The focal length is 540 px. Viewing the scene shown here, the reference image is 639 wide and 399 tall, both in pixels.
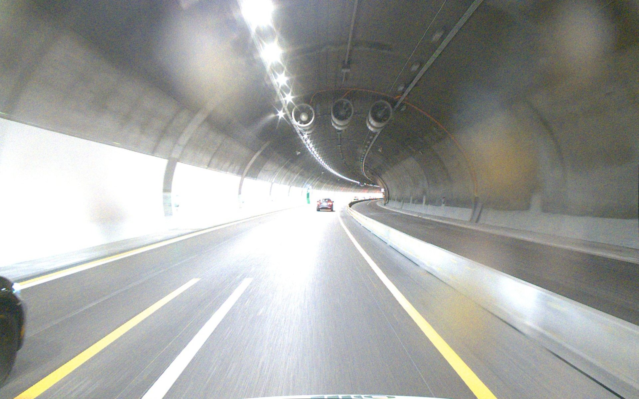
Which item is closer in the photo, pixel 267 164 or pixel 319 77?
pixel 319 77

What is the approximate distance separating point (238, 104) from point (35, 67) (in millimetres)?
16656

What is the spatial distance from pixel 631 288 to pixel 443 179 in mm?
35048

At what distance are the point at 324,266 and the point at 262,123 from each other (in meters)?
25.4

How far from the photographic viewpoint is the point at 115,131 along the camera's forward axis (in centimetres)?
1720

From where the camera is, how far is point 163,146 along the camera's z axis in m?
22.4

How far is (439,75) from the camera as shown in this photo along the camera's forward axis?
86.0ft

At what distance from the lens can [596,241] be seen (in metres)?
17.9

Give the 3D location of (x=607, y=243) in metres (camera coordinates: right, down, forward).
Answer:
(8.97, 1.44, 17.06)

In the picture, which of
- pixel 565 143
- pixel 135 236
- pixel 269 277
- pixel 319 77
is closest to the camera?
pixel 269 277

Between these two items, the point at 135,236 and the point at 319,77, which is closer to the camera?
the point at 135,236

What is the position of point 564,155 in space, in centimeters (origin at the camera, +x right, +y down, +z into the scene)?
(956, -156, 2143)

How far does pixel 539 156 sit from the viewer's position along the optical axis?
77.9 feet

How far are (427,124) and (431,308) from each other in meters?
30.4

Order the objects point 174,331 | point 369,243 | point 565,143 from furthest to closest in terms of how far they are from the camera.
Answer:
point 565,143, point 369,243, point 174,331

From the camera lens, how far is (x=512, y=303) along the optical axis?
6719mm

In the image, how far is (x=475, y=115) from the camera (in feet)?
91.7

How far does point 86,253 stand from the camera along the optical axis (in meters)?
13.6

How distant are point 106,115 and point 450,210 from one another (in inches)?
1186

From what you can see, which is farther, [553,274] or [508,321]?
[553,274]

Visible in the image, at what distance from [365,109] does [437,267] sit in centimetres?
3183

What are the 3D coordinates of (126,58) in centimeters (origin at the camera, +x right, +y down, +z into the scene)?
(-545, -360, 1476)

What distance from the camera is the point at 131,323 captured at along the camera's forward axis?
6499mm
